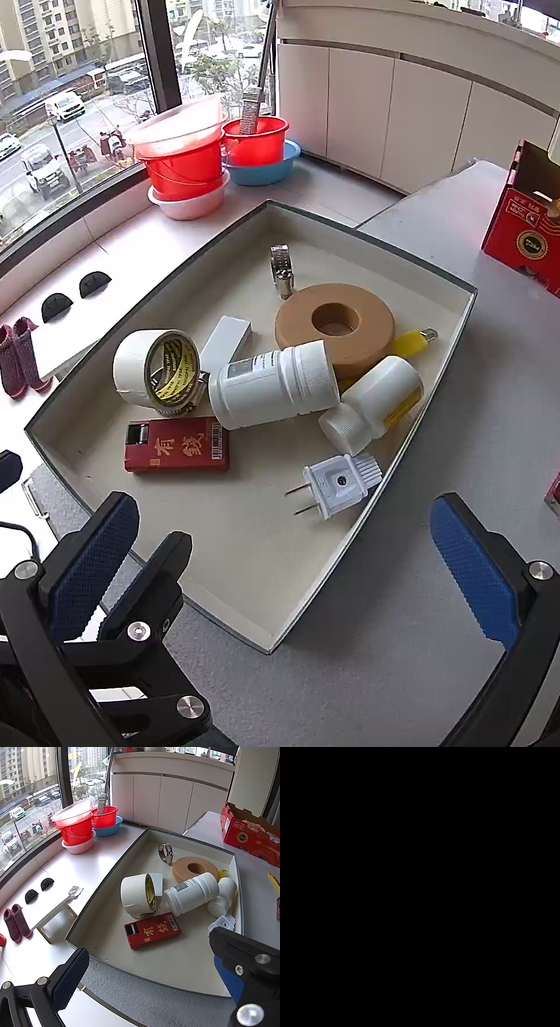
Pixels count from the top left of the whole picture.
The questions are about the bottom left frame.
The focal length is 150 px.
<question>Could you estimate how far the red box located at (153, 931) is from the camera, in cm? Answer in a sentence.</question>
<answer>That's 18.6cm.</answer>
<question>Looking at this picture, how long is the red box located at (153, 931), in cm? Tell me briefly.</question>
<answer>Estimated 6.7cm.</answer>
